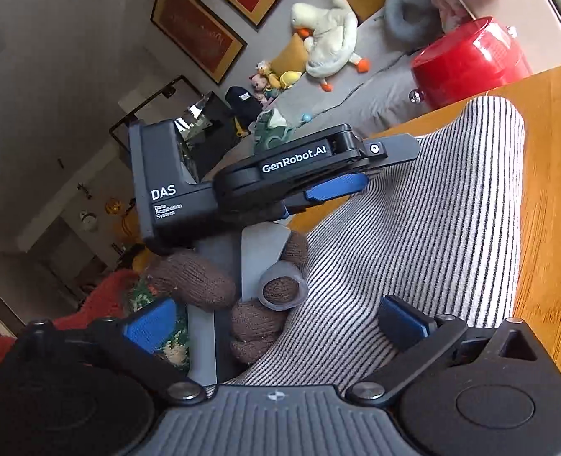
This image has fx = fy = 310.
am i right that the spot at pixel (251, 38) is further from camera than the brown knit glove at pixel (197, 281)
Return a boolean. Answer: true
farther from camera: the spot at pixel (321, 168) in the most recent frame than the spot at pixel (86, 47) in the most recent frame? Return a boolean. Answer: false
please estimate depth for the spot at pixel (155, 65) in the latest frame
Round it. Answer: approx. 3.1 m
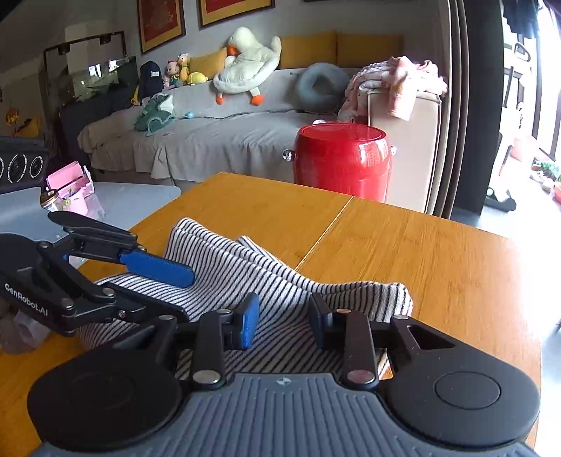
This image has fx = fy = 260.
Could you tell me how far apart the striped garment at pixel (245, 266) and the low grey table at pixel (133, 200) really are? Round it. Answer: approx. 0.7 m
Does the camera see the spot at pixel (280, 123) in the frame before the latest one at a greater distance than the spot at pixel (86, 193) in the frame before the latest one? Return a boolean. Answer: false
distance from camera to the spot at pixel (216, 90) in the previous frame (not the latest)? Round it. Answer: approx. 2.9 m
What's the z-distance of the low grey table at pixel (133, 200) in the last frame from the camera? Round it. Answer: approx. 0.7 m
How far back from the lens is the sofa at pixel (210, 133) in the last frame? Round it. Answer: approx. 1.2 m
